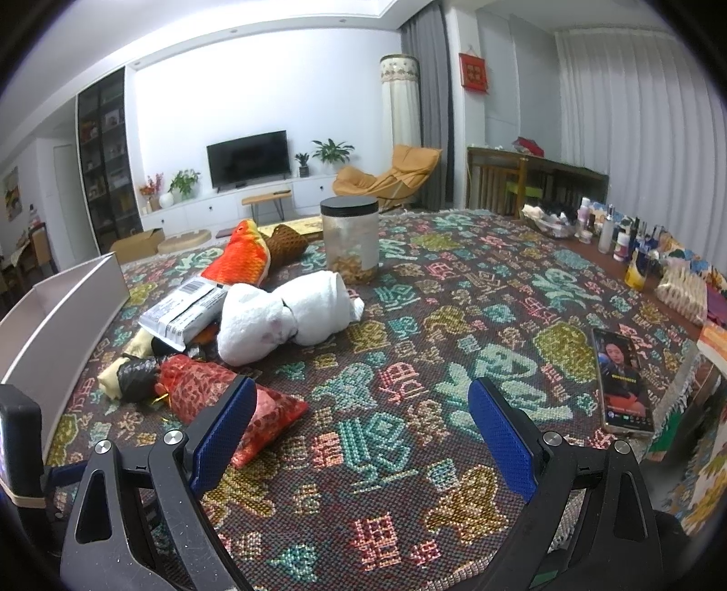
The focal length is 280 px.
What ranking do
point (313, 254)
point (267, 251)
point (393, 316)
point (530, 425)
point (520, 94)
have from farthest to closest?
point (520, 94) > point (313, 254) > point (267, 251) > point (393, 316) > point (530, 425)

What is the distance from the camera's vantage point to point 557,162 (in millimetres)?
1632

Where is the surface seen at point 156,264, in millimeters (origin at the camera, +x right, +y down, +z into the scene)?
(-514, -92, 573)

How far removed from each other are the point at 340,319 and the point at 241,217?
9.170 ft

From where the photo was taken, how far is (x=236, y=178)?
2584 millimetres

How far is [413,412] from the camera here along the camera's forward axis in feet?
0.721

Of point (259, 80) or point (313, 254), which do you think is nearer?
point (313, 254)

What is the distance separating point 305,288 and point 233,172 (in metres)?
2.926

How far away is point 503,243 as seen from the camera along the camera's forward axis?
54.4 centimetres

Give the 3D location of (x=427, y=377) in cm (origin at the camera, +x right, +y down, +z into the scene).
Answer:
(6.4, 7.3, 25.3)

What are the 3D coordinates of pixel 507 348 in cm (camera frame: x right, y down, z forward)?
(16.4, 5.2, 27.8)

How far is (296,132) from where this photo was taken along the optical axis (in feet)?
8.230

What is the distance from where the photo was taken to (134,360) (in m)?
0.221

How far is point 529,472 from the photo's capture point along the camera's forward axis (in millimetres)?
56

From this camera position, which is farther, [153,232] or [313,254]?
[153,232]

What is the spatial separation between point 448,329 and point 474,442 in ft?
0.468

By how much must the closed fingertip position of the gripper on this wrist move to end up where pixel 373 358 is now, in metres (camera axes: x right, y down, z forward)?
(0.013, 0.023, 0.153)

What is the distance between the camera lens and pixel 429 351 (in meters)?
0.283

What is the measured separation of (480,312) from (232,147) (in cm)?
302.5

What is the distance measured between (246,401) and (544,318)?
0.361 metres

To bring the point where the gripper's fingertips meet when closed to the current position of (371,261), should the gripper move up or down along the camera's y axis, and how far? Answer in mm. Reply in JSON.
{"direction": "up", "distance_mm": 95}

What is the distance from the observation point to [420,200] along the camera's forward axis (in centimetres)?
252.8

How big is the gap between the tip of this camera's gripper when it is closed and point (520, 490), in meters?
0.087

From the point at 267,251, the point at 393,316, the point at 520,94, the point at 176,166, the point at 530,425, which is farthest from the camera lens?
the point at 176,166

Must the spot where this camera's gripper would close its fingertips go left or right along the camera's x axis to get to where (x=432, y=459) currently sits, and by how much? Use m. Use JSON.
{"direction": "right", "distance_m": 0.053}

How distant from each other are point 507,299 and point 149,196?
11.313 ft
